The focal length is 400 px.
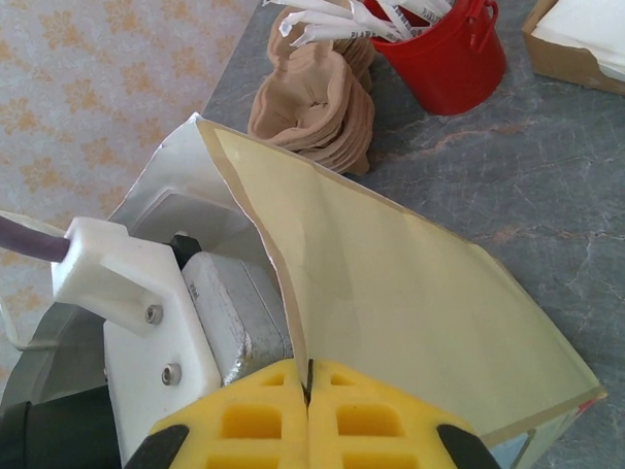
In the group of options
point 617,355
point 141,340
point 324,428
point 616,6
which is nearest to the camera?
point 324,428

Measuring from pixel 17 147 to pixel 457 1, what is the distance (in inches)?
24.97

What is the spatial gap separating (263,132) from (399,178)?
146 millimetres

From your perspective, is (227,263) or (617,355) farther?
(617,355)

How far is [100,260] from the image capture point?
0.107 m

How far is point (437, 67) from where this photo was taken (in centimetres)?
33.9

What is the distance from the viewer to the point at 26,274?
671 mm

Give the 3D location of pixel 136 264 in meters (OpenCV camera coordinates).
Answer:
(-0.049, 0.008, 0.111)

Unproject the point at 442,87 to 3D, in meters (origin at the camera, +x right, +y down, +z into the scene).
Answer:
(0.119, -0.134, 0.363)

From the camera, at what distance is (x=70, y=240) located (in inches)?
4.28

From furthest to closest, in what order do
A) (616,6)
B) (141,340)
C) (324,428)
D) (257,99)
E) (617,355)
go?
(257,99)
(616,6)
(617,355)
(141,340)
(324,428)

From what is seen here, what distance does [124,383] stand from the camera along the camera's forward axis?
120mm

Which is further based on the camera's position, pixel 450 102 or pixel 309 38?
pixel 450 102

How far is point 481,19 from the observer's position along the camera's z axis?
314mm

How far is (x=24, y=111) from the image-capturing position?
58.9cm

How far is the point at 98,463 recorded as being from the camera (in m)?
0.133

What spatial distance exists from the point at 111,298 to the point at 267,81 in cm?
35.0

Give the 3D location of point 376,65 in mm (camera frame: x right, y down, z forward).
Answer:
(78, -204, 480)

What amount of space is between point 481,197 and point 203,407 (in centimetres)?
34.2

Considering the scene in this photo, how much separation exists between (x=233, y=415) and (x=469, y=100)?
15.11 inches

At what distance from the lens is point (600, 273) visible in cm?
29.1

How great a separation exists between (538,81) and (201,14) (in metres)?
0.593

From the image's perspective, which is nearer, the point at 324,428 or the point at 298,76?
the point at 324,428
